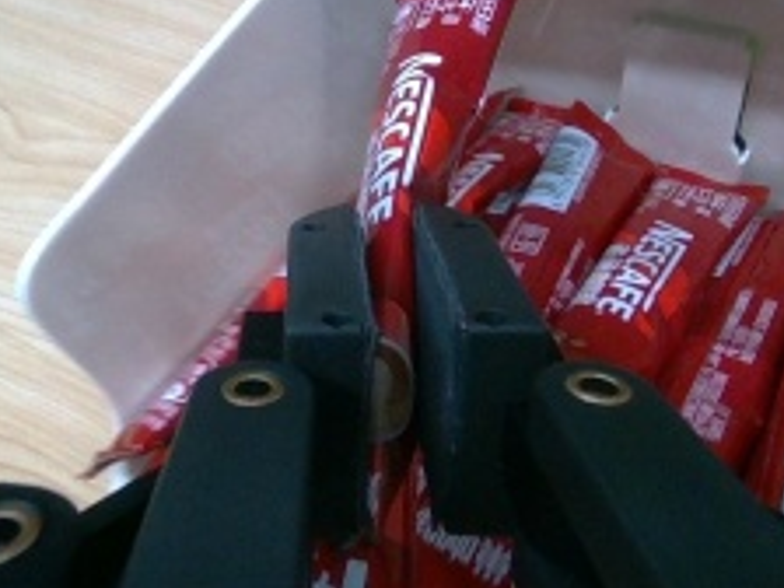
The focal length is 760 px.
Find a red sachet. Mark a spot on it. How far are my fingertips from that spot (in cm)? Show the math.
Where the fingertips would meet: at (366, 281), depth: about 11.2 cm
Red sachet: at (621, 327), depth: about 14.8 cm
Ahead = object depth - fingertip depth = 14.8 - 11.2 = 3.6 cm
Right of the fingertips: about 5.3 cm
Down from the fingertips: about 1.1 cm
Straight-line distance = sqrt(ahead^2 + right^2 + down^2) = sqrt(3.6^2 + 5.3^2 + 1.1^2) = 6.5 cm
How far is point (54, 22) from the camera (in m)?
0.376
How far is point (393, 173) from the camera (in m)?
0.110
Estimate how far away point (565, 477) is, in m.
0.064
